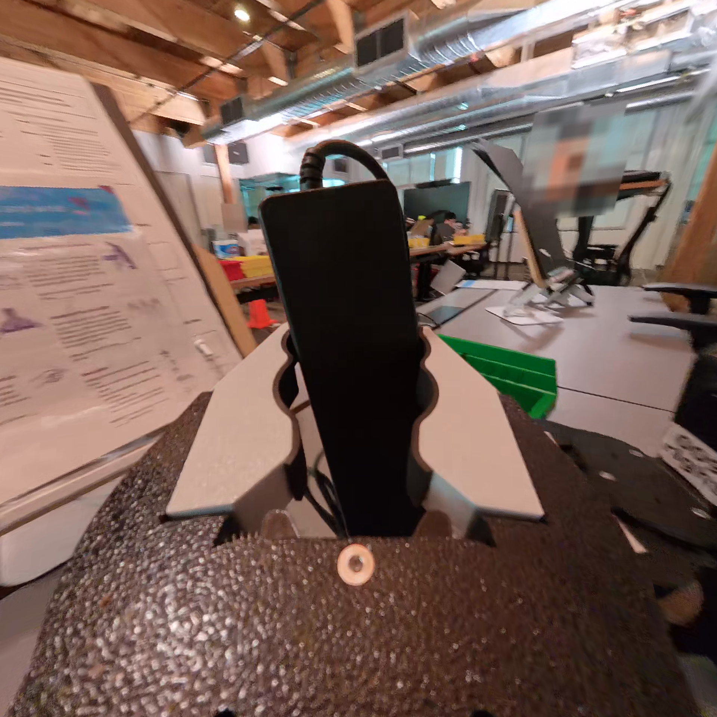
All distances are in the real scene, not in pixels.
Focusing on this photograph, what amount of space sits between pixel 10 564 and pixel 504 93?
257.00 inches

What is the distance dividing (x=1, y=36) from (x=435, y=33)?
4.503 meters

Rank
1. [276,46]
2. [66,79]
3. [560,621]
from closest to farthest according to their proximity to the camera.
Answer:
[560,621] < [66,79] < [276,46]

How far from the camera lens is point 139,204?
36.1 cm

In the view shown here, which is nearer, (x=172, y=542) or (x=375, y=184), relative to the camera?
(x=172, y=542)

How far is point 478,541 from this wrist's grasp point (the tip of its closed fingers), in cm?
10.7

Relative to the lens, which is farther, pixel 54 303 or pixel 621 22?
pixel 621 22

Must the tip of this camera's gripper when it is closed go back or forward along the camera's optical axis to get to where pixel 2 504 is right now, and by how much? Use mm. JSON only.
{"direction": "forward", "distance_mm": 76}

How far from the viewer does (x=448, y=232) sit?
4457 mm

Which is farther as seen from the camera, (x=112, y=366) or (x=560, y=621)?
(x=112, y=366)

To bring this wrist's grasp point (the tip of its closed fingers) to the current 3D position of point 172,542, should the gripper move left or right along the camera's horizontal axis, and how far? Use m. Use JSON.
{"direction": "left", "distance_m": 0.035}

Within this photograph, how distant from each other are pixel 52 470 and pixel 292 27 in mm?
5633

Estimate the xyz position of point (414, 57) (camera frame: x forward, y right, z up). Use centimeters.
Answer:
(301.6, 56.3, 301.6)

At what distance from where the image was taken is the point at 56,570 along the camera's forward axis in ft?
0.963

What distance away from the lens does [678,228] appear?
4.546 metres

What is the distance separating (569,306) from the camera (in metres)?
1.118

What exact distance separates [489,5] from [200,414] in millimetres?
4068

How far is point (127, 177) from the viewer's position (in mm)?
362

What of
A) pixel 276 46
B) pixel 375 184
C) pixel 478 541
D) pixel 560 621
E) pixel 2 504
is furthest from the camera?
pixel 276 46

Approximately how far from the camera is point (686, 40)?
3.381m

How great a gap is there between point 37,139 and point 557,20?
397.6 centimetres

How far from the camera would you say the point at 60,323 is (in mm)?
285

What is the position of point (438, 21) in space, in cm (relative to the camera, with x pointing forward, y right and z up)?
(278.2, 74.1, 312.0)

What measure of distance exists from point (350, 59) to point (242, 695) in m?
4.730

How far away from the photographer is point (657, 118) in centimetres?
490.4

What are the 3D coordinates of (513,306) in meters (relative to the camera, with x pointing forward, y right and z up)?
(1.041, 0.537, 0.180)

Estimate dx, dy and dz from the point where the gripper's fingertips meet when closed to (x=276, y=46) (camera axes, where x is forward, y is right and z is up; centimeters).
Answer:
(403.3, -114.6, 432.2)
